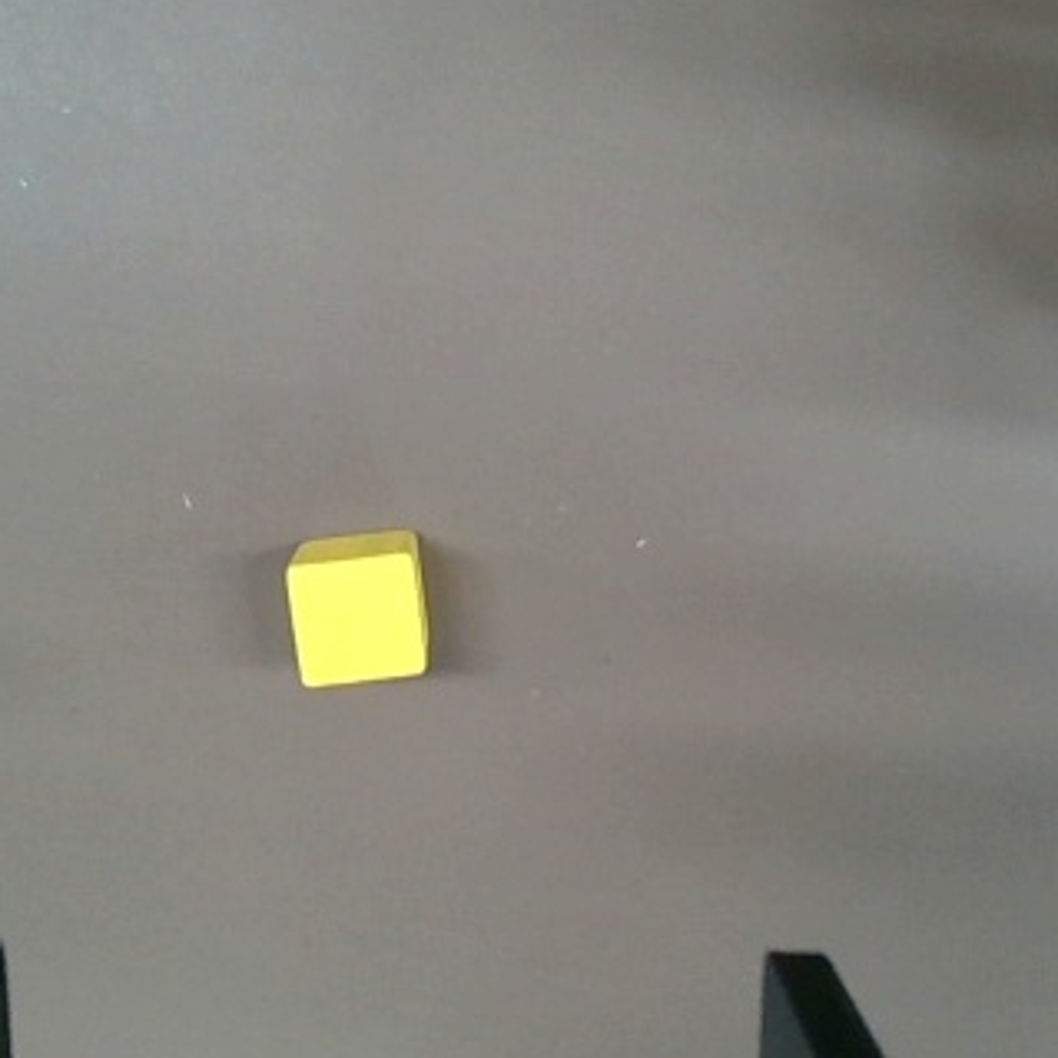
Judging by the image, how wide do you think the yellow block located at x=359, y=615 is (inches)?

2.1 in.

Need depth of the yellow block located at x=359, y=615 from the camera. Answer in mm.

500 mm.

